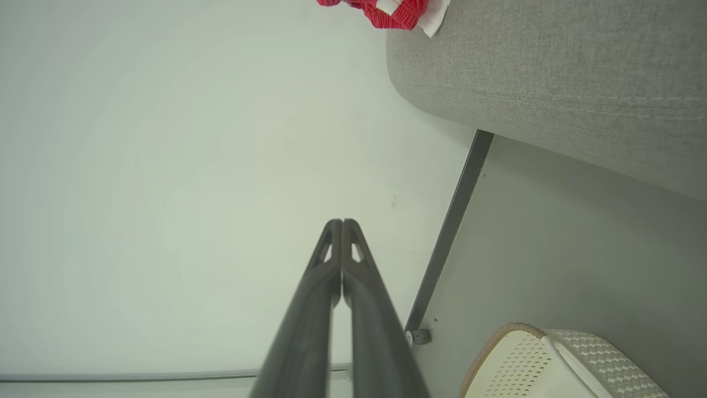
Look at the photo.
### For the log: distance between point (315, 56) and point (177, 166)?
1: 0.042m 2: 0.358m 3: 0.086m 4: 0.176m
2

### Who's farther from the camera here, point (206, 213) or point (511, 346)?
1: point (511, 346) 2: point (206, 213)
2

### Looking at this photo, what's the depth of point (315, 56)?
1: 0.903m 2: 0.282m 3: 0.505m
3

